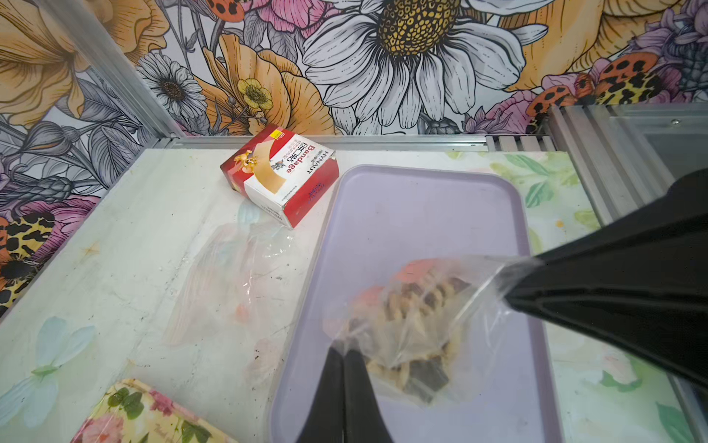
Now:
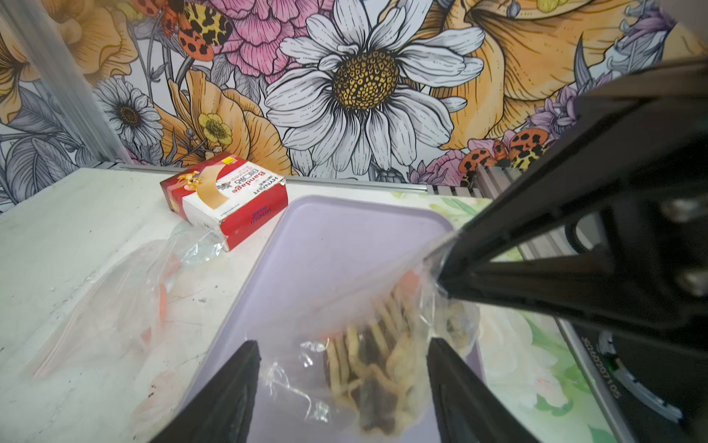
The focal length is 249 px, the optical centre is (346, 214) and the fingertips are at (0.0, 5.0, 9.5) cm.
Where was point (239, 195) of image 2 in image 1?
[295, 175]
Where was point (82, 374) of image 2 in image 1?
[203, 340]
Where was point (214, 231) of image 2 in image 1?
[278, 214]
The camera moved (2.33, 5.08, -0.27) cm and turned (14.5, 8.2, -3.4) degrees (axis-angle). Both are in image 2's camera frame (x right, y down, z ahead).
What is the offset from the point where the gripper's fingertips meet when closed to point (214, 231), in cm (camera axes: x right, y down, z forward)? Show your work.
Match in image 1: (278, 214)
Lens distortion: small
Without the rotation = (278, 214) rotated by (-14.5, -8.2, 3.4) degrees = (233, 275)
Shift in y = 275 - 231 = 44 px
Pixels from centre = 275 - 214 = 61 px
Depth = (focal length * move down - pixels from centre * move ahead) / shift = (249 * 5.08 - 61 * (-0.27)) / 44 = (1264.92 - (-16.47)) / 44 = 1281.39 / 44 = 29.1 cm
Right of the camera = (x - centre x) * depth / focal length = (214 - 346) * 29.1 / 249 = -15.4 cm
Down from the camera = (y - centre y) * depth / focal length = (231 - 214) * 29.1 / 249 = 2.0 cm
Offset = (right, down, depth) - fingertips = (-15.4, 2.0, 29.1) - (0.0, 5.0, 9.5) = (-15.4, -3.0, 19.6) cm
Would the fingertips close on that exact spot? no
